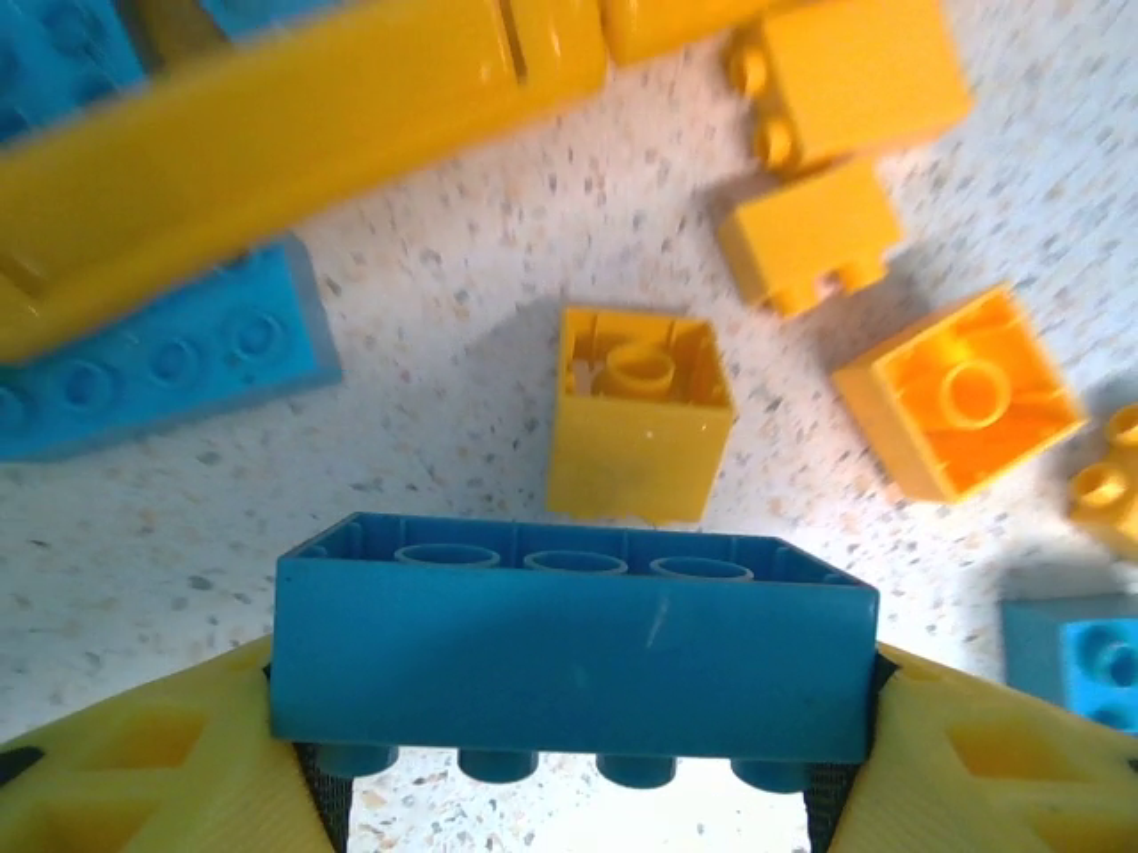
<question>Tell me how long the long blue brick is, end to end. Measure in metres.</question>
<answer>0.063</answer>
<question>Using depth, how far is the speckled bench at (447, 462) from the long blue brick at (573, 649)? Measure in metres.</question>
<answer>0.084</answer>
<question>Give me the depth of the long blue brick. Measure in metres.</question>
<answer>0.071</answer>
